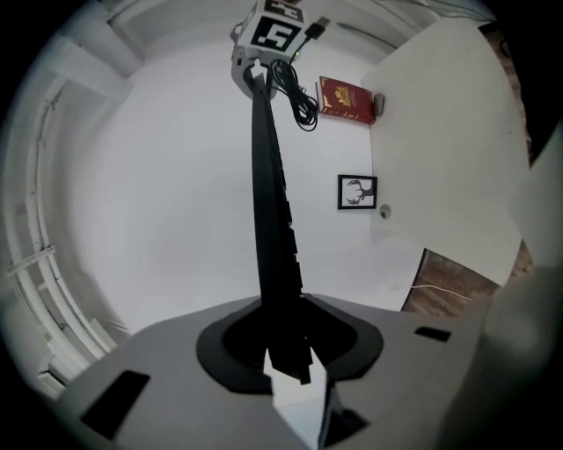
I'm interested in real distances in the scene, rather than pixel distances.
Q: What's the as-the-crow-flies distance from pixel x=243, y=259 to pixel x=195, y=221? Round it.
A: 24 centimetres
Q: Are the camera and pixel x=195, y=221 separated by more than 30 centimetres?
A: Yes
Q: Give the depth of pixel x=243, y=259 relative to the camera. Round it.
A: 52 centimetres
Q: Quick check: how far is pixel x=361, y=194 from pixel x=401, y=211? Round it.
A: 18 centimetres
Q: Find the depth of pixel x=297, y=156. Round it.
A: 46 centimetres
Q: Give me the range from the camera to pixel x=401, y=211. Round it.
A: 39 centimetres
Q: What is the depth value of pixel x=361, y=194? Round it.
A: 51 centimetres
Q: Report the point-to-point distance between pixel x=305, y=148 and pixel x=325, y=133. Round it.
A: 11 centimetres
